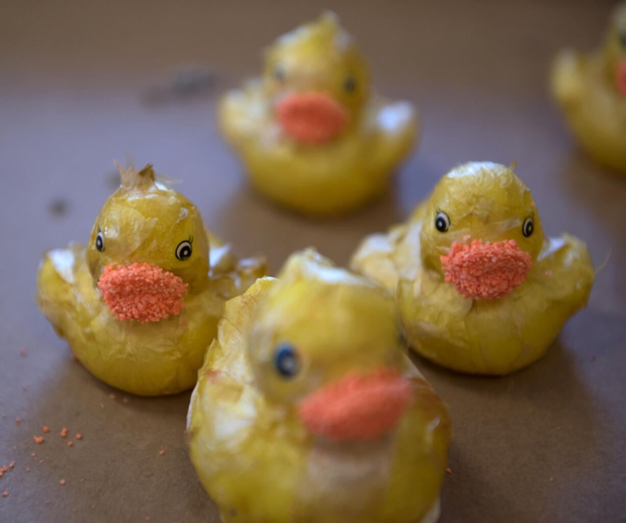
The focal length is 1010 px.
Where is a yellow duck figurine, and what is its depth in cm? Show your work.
Location: (479, 273)
Edges: (392, 228), (565, 320)
Apparent span = sqrt((565 - 392)**2 + (320 - 228)**2) = 196 px
True span ~ 5.1 cm
Distance = focal length * true span / apparent span = 1010 * 5.1 / 196 = 26.3 cm
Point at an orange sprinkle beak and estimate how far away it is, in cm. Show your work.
Location: (357, 406)
Edges: (303, 420), (410, 391)
Apparent span = sqrt((410 - 303)**2 + (420 - 391)**2) = 111 px
True span ~ 2.3 cm
Distance = focal length * true span / apparent span = 1010 * 2.3 / 111 = 20.9 cm
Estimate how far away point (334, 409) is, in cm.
20.4
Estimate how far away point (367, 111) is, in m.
0.332
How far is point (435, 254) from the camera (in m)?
0.261
